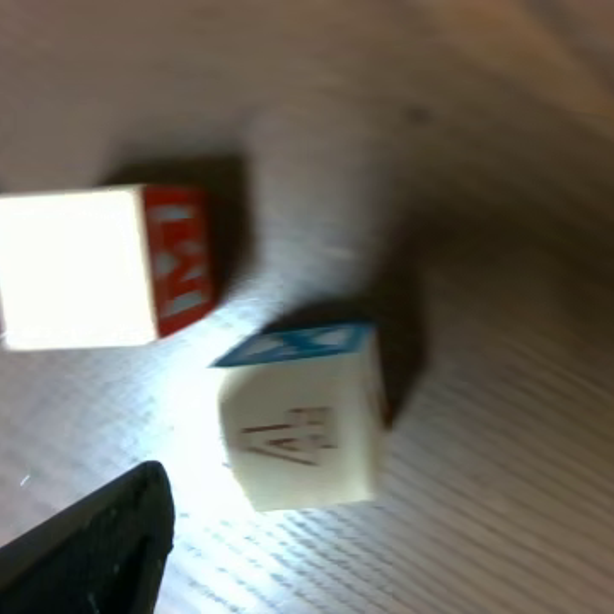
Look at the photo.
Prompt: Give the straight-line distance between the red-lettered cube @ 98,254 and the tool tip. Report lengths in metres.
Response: 0.070 m

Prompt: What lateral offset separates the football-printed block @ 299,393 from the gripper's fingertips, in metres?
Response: Left: 0.016 m

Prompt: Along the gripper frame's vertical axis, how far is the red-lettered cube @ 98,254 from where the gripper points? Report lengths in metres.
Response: Up: 0.037 m

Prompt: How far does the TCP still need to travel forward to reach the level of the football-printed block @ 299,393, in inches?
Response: 0.6 in

